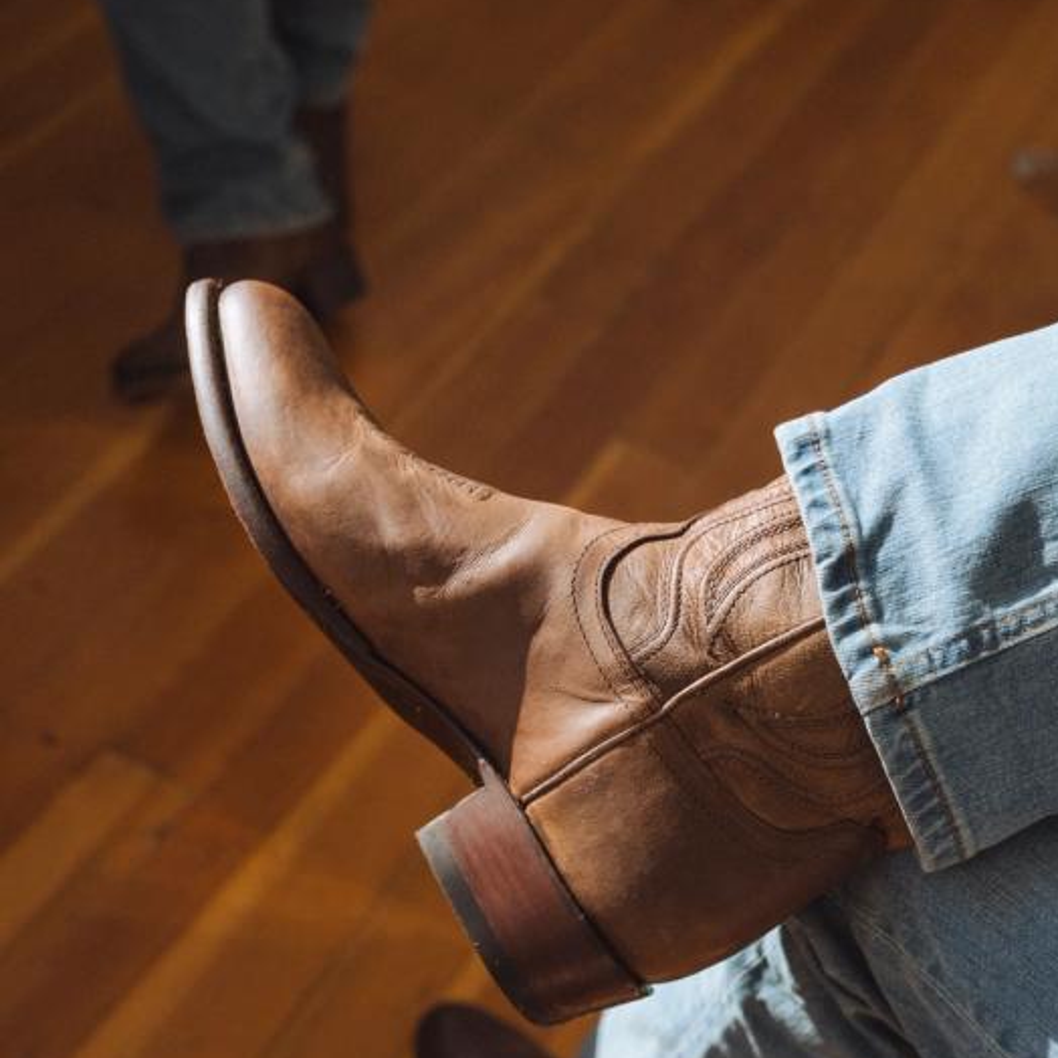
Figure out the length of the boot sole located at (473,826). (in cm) 30.9 cm
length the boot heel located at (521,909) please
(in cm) 9.3 cm
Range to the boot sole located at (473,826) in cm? 99.2 cm
